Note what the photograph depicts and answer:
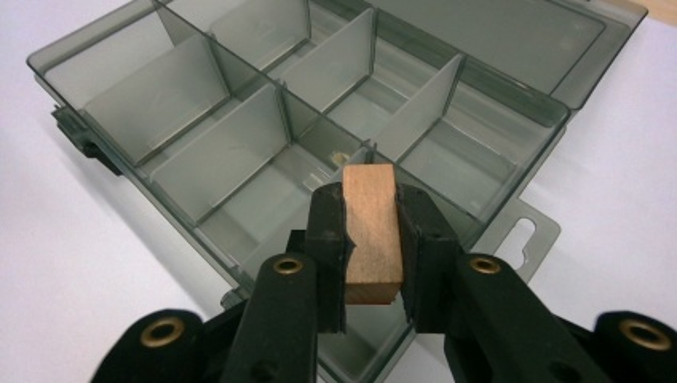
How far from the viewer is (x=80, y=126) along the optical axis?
0.144 m

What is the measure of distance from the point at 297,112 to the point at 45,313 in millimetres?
131

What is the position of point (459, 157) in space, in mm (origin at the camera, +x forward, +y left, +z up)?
(169, -60, 17)

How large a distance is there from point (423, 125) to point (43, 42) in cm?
24.4

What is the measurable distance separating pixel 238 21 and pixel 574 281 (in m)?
0.193

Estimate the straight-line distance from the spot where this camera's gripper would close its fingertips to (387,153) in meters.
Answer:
0.047

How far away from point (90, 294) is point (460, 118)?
189 mm

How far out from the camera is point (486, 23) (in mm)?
215

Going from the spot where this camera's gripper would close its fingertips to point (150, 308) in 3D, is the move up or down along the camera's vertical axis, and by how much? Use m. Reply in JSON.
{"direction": "down", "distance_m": 0.039}

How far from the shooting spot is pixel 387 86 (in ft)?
0.634

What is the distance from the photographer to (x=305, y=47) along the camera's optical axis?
21.2cm

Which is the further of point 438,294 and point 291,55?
point 291,55

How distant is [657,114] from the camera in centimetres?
18.2

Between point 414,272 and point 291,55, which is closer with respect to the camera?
point 414,272

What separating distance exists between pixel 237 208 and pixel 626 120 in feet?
0.669

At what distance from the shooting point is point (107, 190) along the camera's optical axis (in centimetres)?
16.7

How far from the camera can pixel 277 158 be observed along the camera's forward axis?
172 mm

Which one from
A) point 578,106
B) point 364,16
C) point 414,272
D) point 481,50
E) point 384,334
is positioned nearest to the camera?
point 414,272

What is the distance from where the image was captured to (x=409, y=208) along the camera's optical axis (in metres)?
0.080

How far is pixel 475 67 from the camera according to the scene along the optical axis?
14.7 centimetres

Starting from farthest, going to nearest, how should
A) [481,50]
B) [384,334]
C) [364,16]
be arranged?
[481,50], [364,16], [384,334]

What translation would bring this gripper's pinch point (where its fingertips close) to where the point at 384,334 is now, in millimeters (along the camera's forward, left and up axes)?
(21, -9, -47)

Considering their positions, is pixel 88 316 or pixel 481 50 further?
pixel 481 50

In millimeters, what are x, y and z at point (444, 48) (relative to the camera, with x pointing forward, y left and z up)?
(152, -47, 63)

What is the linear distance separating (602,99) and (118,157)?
236mm

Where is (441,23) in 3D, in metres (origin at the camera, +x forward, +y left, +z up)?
(0.216, -0.065, 0.106)

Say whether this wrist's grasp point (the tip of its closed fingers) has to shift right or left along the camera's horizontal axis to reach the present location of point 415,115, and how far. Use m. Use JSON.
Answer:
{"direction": "right", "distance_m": 0.025}
